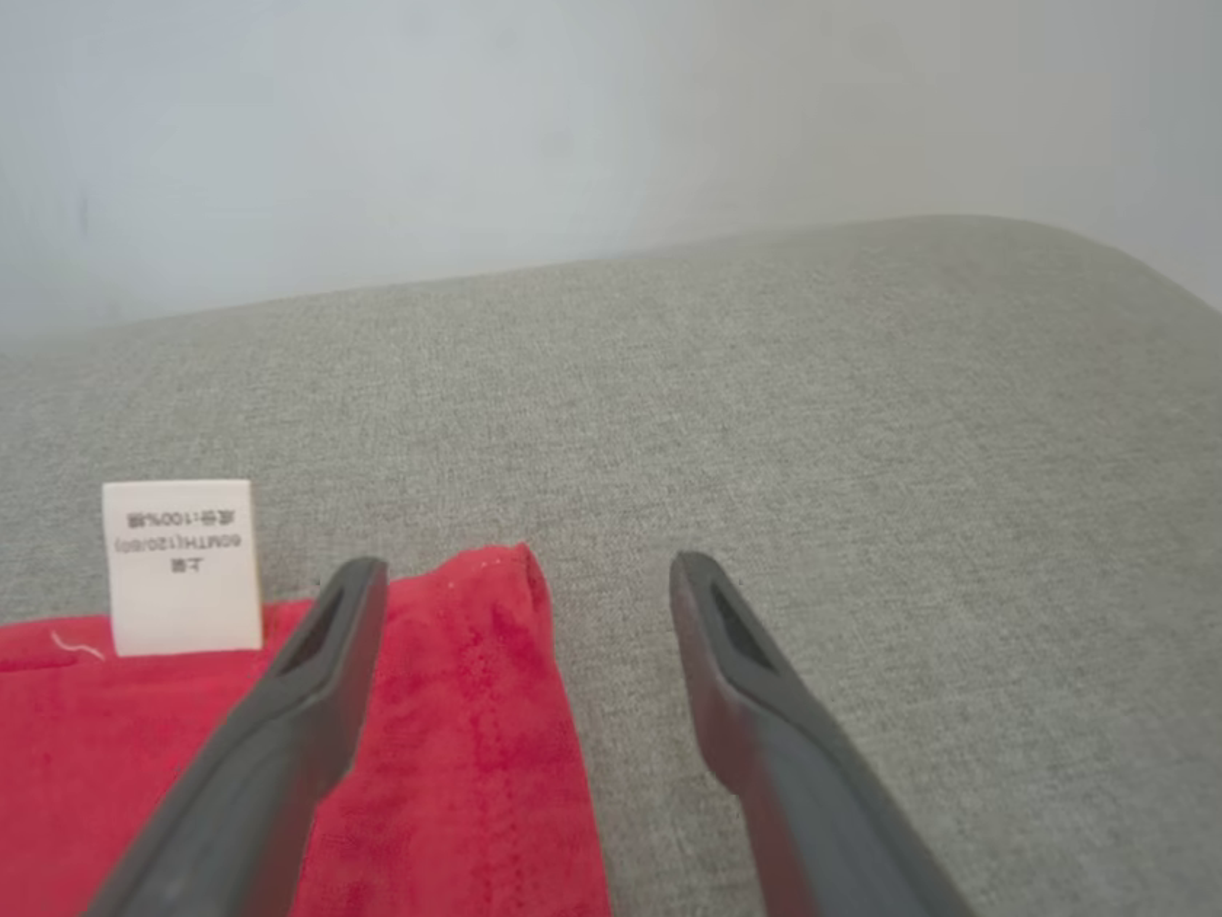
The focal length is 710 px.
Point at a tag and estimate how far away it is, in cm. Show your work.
Pixel: (181, 523)
Opposite edges: (177, 480), (188, 650)
Size in pixels = sqrt((188 - 177)**2 + (650 - 480)**2) = 170 px
Real size ~ 3.3 cm
Distance = focal length * real size / size in pixels = 710 * 3.3 / 170 = 13.8 cm
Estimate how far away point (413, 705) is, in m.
0.133
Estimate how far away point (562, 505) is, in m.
0.171
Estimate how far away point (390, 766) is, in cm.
12.3
